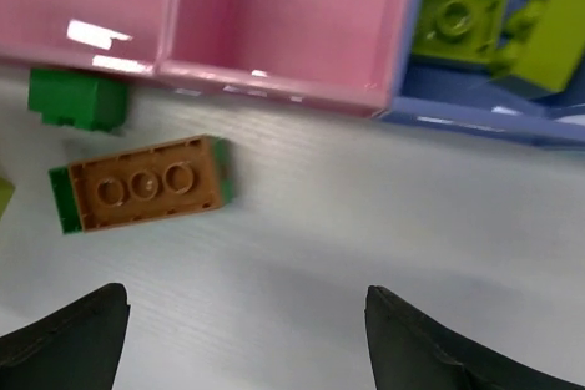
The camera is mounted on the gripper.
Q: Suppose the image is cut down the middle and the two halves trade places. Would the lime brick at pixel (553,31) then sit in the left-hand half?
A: yes
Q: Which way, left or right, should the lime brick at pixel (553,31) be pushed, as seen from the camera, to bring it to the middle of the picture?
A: left
